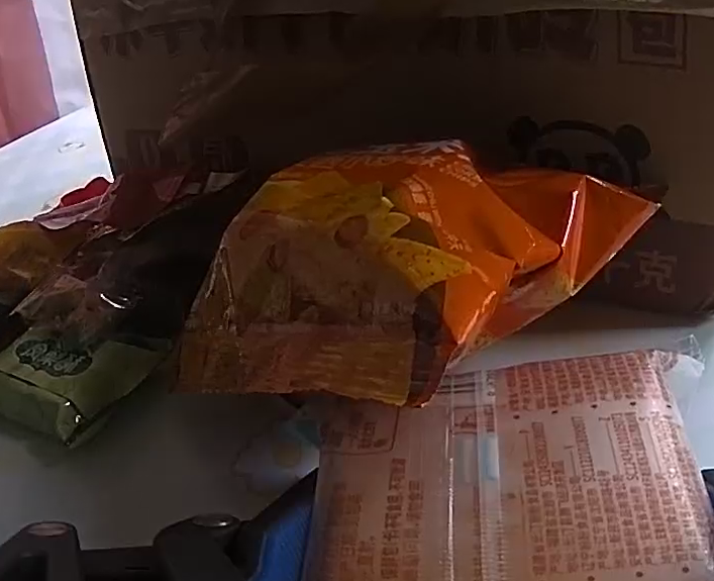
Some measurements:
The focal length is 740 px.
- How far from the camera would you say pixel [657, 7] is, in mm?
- About 186 millimetres
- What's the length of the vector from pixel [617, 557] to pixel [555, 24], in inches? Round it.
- About 6 inches
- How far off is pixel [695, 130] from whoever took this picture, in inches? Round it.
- About 8 inches
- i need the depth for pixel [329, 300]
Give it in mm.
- About 156 millimetres
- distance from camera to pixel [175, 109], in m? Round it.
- About 0.31 metres
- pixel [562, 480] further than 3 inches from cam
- Yes
